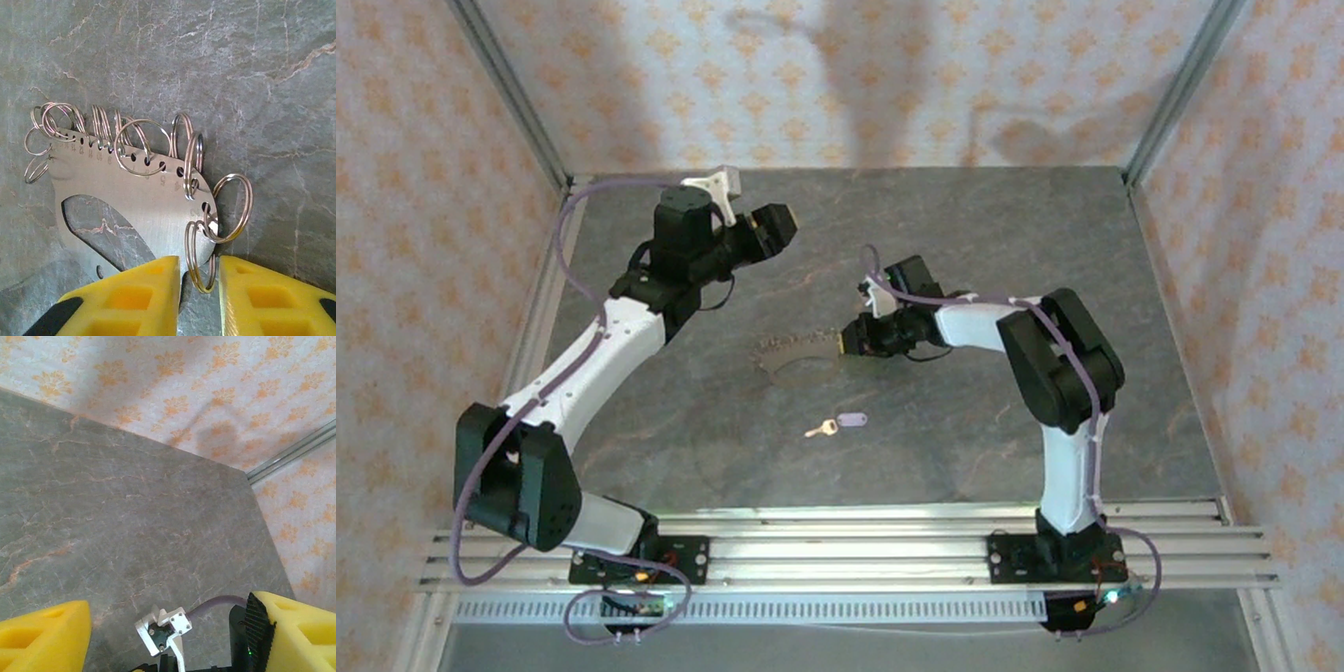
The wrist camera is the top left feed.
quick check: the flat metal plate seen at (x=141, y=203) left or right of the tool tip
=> left
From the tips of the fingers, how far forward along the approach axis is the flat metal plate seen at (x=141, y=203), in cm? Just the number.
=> 3.5
